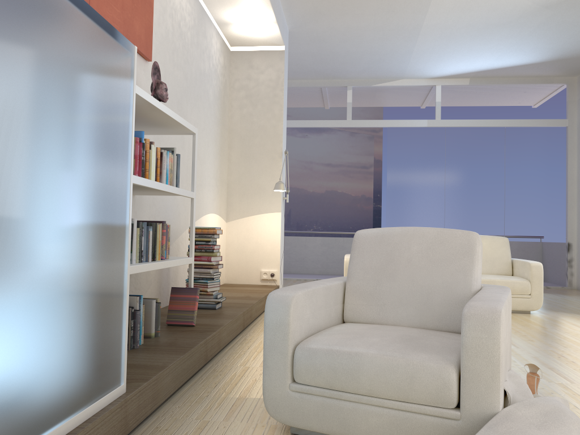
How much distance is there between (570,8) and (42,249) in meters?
6.62

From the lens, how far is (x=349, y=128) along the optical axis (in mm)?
15912

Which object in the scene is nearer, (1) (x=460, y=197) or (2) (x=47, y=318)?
(2) (x=47, y=318)

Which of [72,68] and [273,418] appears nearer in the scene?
[72,68]

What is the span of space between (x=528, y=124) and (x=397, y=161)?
7.46ft

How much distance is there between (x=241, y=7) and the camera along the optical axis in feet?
17.7

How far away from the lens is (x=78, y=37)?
161cm

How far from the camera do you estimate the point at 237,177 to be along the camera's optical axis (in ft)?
21.2

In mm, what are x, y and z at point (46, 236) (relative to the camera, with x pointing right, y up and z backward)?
(-707, -55, -1457)

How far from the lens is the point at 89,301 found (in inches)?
67.4

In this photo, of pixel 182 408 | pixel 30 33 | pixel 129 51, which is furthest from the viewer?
pixel 182 408

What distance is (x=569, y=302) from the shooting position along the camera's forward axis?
6618mm

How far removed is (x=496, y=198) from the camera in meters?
8.61

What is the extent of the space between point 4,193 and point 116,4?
7.88 ft

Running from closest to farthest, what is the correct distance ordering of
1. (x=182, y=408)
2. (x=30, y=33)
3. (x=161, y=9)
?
(x=30, y=33) → (x=182, y=408) → (x=161, y=9)

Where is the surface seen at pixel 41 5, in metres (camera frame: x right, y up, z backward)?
(-0.70, 0.60, -1.42)

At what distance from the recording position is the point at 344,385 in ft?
6.24

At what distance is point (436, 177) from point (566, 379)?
610 cm

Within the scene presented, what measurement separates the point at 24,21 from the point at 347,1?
522cm

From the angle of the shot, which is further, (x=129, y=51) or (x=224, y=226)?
(x=224, y=226)

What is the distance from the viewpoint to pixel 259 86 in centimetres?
648

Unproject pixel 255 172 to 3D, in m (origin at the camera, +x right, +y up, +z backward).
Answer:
(-0.45, 0.58, -6.45)

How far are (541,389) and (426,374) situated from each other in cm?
133
